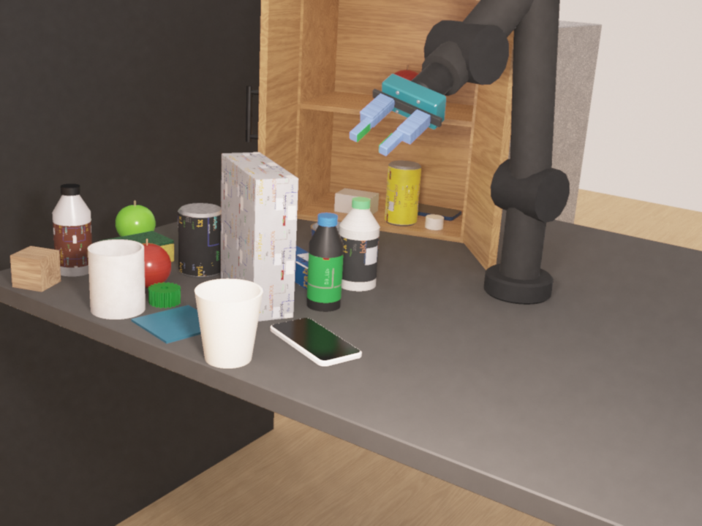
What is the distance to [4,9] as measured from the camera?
1.565 m

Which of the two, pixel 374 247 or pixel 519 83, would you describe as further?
pixel 374 247

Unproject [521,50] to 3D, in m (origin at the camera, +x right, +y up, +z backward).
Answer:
(0.251, 0.314, -1.304)

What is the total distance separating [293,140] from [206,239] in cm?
39.7

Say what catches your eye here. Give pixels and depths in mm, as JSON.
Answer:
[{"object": "box", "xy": [259, 229], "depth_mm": 1247}, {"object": "gear", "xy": [164, 295], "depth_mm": 1318}]

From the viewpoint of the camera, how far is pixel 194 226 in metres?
1.420

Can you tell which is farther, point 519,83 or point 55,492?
point 55,492

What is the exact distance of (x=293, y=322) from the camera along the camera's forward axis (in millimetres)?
1277

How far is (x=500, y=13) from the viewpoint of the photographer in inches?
49.44

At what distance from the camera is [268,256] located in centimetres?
126.6

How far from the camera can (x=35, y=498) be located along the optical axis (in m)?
1.886

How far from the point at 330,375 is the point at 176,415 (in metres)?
1.172

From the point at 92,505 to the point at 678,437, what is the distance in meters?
1.446

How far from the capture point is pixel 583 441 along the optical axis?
1.013 m

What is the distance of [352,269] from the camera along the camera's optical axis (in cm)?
142.6

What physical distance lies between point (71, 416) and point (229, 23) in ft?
3.144

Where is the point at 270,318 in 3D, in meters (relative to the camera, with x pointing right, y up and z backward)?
(-0.118, -0.083, -1.300)

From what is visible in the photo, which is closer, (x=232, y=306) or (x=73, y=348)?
(x=232, y=306)
